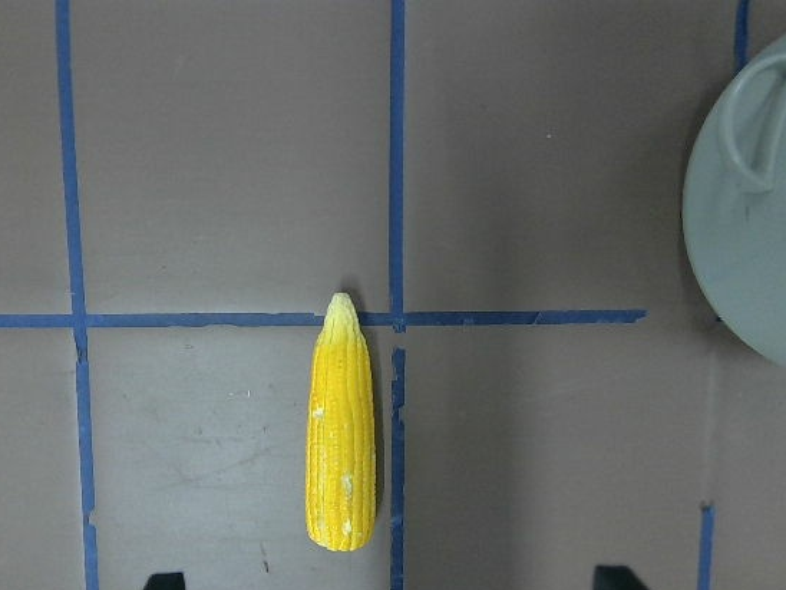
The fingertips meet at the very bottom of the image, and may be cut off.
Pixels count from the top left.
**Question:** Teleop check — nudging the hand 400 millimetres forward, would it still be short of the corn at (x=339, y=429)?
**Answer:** No

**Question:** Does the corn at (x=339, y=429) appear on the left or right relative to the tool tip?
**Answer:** left

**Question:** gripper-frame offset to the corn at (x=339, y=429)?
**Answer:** Left 10 millimetres, down 32 millimetres, forward 291 millimetres

